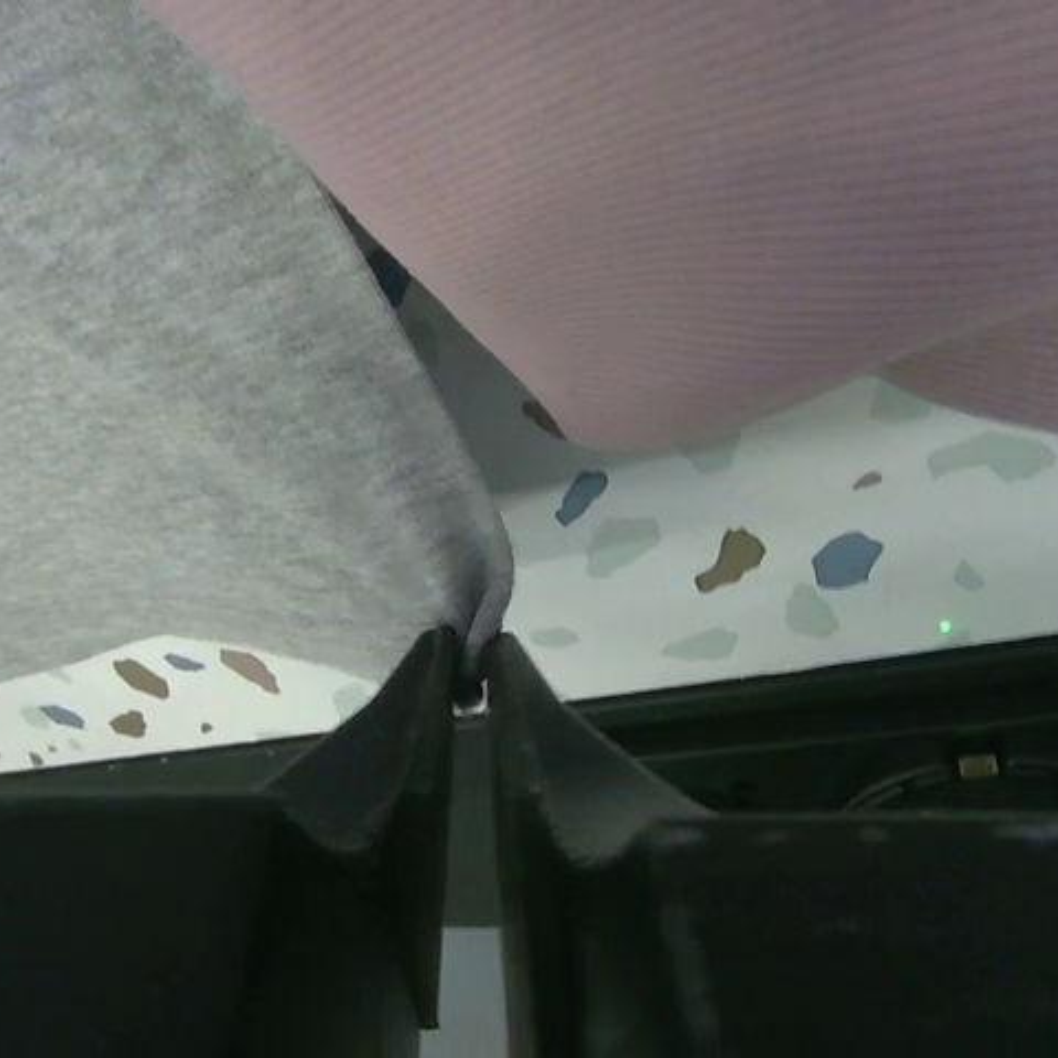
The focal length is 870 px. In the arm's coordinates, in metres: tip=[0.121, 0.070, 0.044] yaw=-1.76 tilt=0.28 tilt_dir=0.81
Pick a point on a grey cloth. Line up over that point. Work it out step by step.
Grey cloth: pixel (93, 391)
Spot straight below the gripper: (467, 647)
Gap right in the image ≈ -0.085 m
Gap up in the image ≈ 0.019 m
Image right, in the arm's axes = (cos(yaw), sin(yaw)) = (cos(-1.76), sin(-1.76)) = (-0.188, -0.982)
Image up, in the arm's axes = (-sin(yaw), cos(yaw)) = (0.982, -0.188)
Move = gap right × image right + gap up × image up = -0.085 × (-0.188, -0.982) + 0.019 × (0.982, -0.188) = (0.035, 0.080) m
Goal = tip + move = (0.121, 0.070) + (0.035, 0.080) = (0.156, 0.150) m
Length of the move = √(0.035² + 0.080²) = 0.087 m
Lined up already (within 0.02 m)? 0.087 ≥ 0.02, so no
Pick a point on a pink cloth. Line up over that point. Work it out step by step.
Pink cloth: pixel (702, 210)
Spot straight below the gripper: (467, 647)
Gap right in the image ≈ 0.026 m
Gap up in the image ≈ 0.077 m
Image right, in the arm's axes = (cos(yaw), sin(yaw)) = (cos(-1.76), sin(-1.76)) = (-0.188, -0.982)
Image up, in the arm's axes = (-sin(yaw), cos(yaw)) = (0.982, -0.188)
Move = gap right × image right + gap up × image up = 0.026 × (-0.188, -0.982) + 0.077 × (0.982, -0.188) = (0.071, -0.040) m
Goal = tip + move = (0.121, 0.070) + (0.071, -0.040) = (0.192, 0.030) m
Length of the move = √(0.071² + (-0.040)²) = 0.081 m
Lined up already (within 0.02 m)? 0.081 ≥ 0.02, so no
